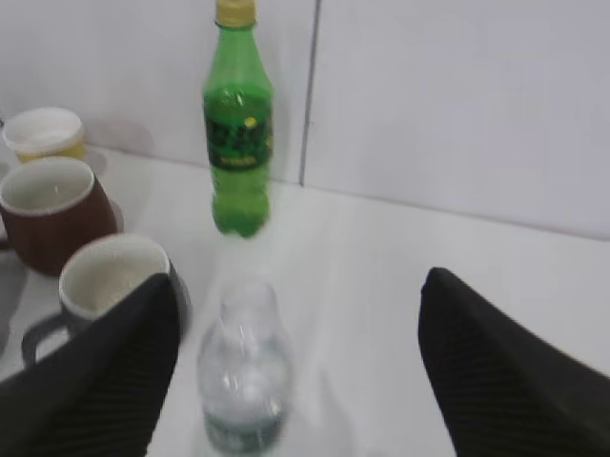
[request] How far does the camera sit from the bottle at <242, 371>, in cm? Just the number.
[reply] 23.1
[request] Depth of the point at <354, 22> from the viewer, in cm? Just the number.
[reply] 40.1
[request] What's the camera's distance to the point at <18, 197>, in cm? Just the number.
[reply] 41.1
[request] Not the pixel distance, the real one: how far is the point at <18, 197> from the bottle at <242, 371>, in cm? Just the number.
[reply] 29.8
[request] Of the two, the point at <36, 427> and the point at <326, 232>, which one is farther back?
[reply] point at <326, 232>
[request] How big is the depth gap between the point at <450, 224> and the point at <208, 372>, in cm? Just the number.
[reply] 24.0
